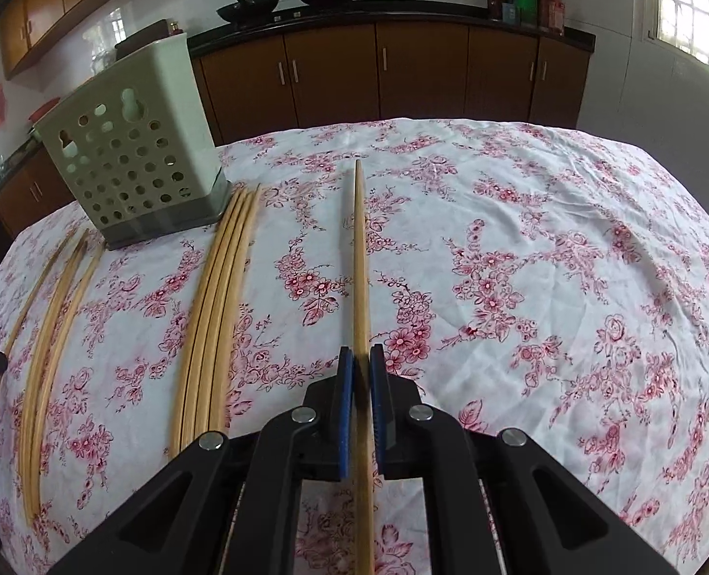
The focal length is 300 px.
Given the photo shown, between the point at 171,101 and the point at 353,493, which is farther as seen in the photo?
the point at 171,101

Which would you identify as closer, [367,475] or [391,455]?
[391,455]

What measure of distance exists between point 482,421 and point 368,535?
6.5 cm

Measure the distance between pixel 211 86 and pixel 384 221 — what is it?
1322 mm

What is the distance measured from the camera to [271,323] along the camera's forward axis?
0.148m

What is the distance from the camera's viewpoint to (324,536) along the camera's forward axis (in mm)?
85

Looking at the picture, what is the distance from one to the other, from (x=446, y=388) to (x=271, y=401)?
0.248 feet

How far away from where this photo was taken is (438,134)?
0.905ft

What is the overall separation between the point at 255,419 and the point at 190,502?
7.2cm

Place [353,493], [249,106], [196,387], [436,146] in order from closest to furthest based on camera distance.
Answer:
1. [353,493]
2. [196,387]
3. [436,146]
4. [249,106]

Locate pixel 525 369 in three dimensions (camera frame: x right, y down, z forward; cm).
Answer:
(7.8, 3.8, 11.8)

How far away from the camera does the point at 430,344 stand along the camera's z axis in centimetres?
13.3

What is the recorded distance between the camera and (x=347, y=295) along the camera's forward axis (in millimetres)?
155

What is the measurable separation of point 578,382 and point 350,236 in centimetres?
15.3

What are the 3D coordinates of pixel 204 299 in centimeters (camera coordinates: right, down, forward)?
(-8.5, 0.7, 15.6)

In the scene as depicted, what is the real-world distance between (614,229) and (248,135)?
1425mm

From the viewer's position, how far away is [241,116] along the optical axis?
1134 mm

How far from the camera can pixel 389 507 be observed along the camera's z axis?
91mm

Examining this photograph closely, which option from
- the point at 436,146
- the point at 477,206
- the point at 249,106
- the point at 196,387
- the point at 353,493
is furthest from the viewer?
the point at 249,106

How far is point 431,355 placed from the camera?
5.10 inches

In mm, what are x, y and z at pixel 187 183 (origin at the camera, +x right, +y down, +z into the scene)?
(-118, -72, 181)

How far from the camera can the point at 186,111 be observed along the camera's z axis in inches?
5.85

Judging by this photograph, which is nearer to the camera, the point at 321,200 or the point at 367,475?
the point at 367,475
